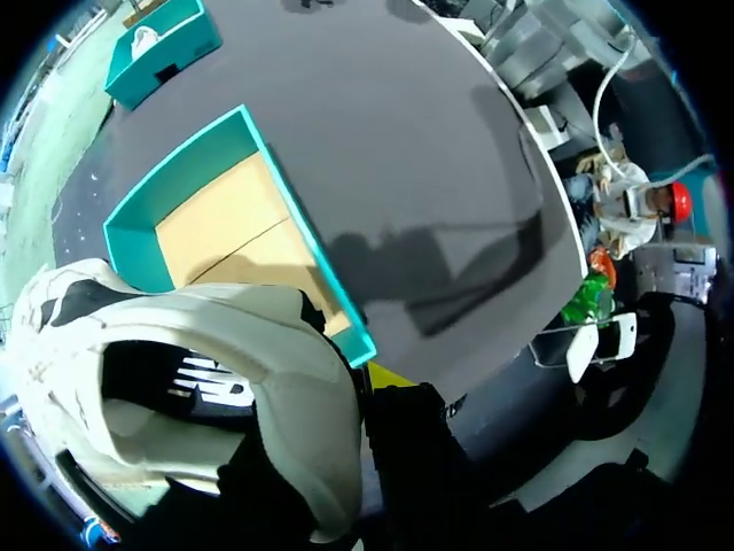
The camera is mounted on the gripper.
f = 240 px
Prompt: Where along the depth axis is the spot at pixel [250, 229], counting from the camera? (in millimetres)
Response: Around 380 mm.

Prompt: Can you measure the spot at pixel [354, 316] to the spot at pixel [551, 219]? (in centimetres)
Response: 55.3 cm or so.

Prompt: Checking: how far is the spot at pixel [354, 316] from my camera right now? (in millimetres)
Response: Close to 277 mm.

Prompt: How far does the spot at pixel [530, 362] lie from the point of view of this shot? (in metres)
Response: 1.346 m, roughly.

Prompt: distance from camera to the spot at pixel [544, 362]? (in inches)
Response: 53.4 in, roughly.

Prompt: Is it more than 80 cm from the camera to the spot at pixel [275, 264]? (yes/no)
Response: No

